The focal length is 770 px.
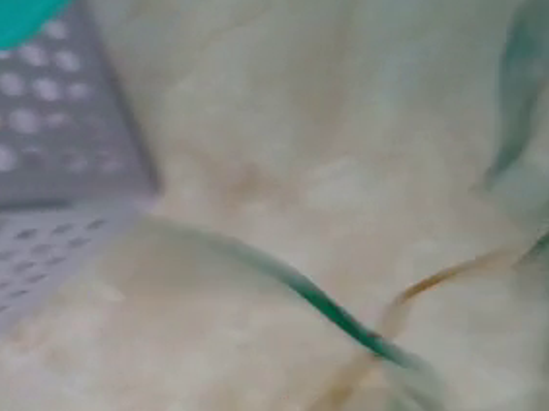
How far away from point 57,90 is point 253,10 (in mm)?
74

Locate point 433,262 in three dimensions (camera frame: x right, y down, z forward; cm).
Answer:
(4.6, 1.7, 22.1)

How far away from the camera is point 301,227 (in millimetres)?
249

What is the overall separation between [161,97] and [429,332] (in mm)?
132

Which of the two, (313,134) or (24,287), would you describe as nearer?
(313,134)

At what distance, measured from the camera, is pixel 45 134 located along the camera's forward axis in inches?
9.87

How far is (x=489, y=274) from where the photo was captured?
0.212m

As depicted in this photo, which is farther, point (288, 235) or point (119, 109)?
point (119, 109)

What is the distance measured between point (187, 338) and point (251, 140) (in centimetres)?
7.8

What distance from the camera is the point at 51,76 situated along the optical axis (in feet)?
0.880

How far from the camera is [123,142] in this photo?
28.2 centimetres

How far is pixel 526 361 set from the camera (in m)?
0.206

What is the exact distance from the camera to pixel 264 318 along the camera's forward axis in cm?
26.0

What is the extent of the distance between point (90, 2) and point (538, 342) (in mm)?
213

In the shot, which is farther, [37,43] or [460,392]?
[37,43]

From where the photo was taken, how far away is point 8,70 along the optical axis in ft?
0.828

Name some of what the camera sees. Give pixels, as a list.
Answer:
- yellowish cable [361,373]

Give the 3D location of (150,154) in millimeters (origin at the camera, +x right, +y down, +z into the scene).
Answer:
(-47, -19, 289)
